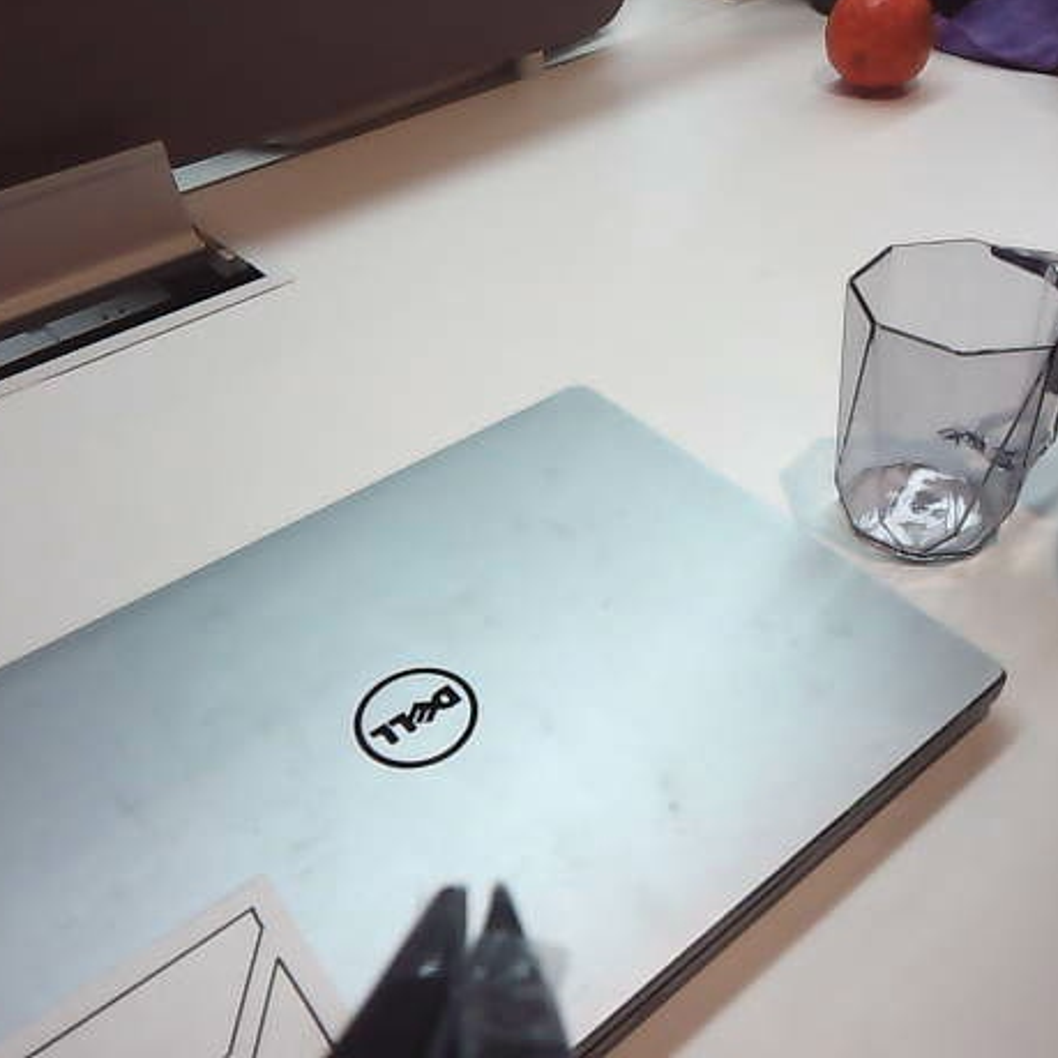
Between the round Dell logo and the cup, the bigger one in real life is the cup.
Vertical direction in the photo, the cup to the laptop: down.
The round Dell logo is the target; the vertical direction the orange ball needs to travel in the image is down.
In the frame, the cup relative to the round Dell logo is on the right.
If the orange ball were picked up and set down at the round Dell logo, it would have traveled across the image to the left.
